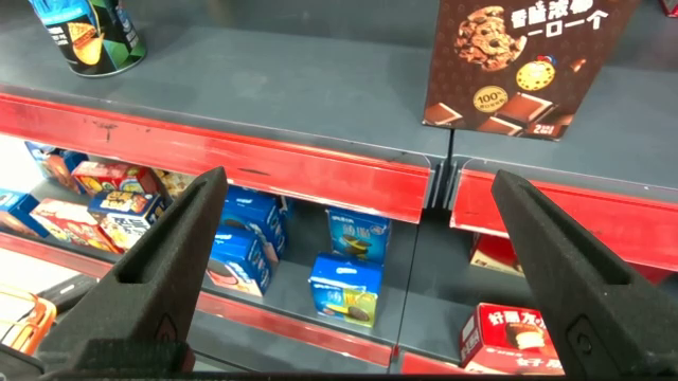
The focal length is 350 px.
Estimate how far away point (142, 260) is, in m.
0.081
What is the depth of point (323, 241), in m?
0.632
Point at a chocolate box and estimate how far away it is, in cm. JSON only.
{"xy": [521, 51], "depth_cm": 19.1}
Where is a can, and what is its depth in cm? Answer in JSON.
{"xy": [88, 24], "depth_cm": 28.4}
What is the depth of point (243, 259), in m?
0.493
